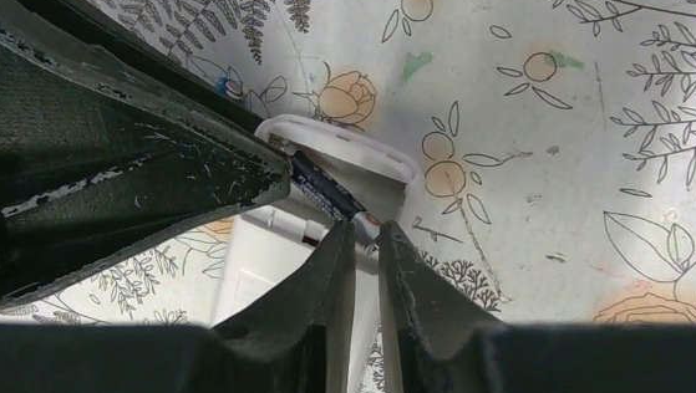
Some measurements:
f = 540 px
From the viewpoint of this photo, point (56,289) is 13.2 centimetres away.
Point (222,171) lies at roughly 14.5 centimetres from the camera.
Seen from the camera, point (677,212) lies at a depth of 13.9 centimetres.
Measured point to point, point (621,148) and point (222,171) are 10.7 centimetres apart.
The distance from the camera to point (621,148) is 14.1 centimetres.
